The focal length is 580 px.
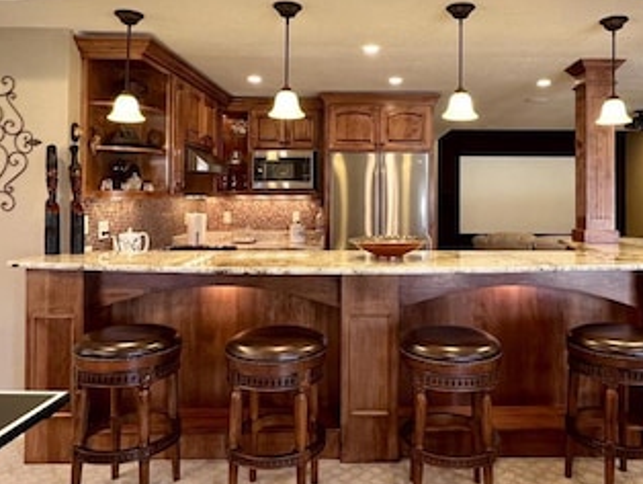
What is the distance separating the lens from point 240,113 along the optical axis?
578cm

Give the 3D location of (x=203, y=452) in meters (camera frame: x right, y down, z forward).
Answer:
(-0.57, 1.04, 3.07)

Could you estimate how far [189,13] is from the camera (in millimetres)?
2889

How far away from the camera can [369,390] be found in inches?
115

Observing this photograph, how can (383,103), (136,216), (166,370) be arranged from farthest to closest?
(383,103) → (136,216) → (166,370)

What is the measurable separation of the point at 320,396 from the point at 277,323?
45cm

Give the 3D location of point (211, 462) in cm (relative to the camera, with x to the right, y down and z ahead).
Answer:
(-53, 108, 305)

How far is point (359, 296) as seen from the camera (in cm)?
287

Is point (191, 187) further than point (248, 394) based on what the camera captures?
Yes

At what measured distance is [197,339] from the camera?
3191mm

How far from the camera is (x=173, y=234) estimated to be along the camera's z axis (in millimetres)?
5246

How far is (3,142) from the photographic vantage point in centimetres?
331

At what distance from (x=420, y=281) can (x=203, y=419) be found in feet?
4.34

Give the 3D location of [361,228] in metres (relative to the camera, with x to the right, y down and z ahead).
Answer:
(0.40, -0.14, 5.47)

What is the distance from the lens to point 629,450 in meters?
2.47

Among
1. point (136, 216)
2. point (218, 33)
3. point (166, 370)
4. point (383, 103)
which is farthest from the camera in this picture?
point (383, 103)

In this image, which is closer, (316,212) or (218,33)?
(218,33)

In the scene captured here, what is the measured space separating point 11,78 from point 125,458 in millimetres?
2143

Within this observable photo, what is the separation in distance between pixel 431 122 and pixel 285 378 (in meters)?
3.55

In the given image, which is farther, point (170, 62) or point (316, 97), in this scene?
point (316, 97)

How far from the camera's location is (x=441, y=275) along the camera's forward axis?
2831mm

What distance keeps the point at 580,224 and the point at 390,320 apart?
187cm

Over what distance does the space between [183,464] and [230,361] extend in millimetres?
819
